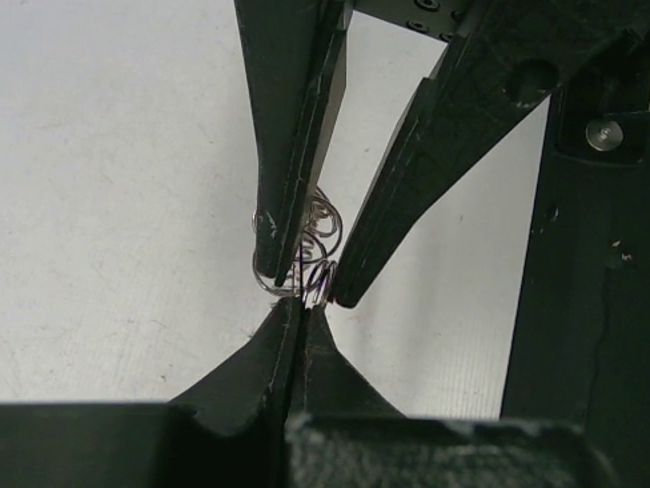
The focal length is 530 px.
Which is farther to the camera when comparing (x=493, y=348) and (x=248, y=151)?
(x=248, y=151)

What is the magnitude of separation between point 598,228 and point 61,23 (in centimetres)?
54.2

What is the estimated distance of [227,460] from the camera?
0.044m

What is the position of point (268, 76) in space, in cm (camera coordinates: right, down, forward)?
(-1.2, -3.6, 11.3)

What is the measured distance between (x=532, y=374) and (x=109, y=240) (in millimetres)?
374

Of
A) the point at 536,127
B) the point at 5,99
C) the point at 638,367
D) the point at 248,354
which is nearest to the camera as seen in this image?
the point at 248,354

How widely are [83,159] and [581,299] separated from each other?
0.454 metres

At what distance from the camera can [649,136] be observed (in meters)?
0.442

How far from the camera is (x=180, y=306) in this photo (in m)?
0.446

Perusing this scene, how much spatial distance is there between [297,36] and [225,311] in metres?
0.359

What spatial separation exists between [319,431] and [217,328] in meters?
0.420

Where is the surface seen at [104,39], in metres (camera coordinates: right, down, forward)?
(-0.218, -0.202, 0.516)

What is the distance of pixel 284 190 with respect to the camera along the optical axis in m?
0.134

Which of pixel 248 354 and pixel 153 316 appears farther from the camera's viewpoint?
pixel 153 316

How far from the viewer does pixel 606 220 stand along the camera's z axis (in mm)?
432

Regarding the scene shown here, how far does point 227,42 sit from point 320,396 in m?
0.483

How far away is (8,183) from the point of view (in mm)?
487

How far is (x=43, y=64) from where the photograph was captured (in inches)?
20.28

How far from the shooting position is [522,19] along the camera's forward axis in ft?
0.294

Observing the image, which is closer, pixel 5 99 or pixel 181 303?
pixel 181 303

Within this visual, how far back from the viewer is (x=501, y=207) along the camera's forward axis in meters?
0.443

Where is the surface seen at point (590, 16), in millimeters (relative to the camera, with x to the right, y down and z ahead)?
(44, -38, 87)

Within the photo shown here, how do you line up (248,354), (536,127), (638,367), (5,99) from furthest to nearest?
(5,99) > (536,127) > (638,367) > (248,354)
